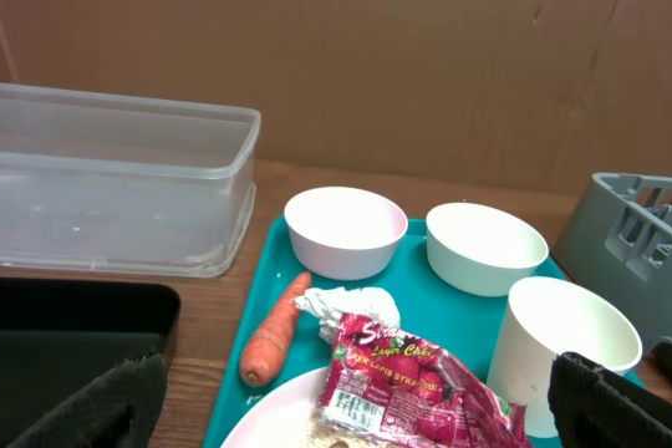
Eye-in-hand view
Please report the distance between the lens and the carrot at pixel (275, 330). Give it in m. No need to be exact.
The carrot at pixel (275, 330) sits about 0.28 m away.
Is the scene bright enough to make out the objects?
Yes, it's well lit.
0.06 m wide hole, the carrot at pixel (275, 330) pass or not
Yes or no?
yes
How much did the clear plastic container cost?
The photo doesn't show a price for the container, so I can't tell.
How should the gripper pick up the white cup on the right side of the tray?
Grip it gently by its sides and keep it upright so it doesn't tip or get squashed.
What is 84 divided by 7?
12
